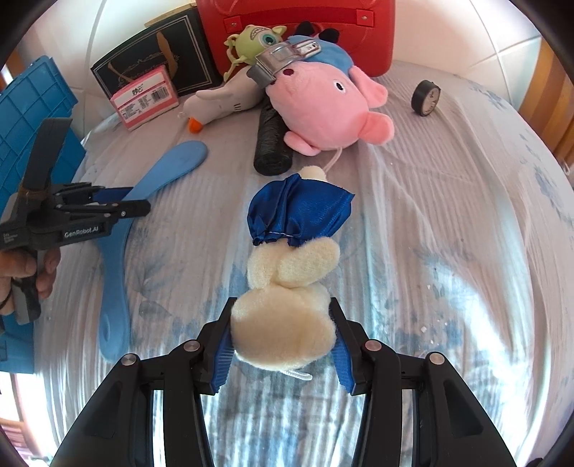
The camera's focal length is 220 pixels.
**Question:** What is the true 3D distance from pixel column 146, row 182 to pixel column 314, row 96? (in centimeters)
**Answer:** 21.3 centimeters

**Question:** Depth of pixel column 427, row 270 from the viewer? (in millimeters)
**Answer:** 148 millimeters

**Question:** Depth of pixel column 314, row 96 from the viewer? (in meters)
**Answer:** 0.136 meters

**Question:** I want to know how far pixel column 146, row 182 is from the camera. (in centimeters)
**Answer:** 22.5 centimeters

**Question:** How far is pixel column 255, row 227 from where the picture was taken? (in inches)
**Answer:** 4.2 inches

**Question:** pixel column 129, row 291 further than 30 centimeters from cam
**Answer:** No

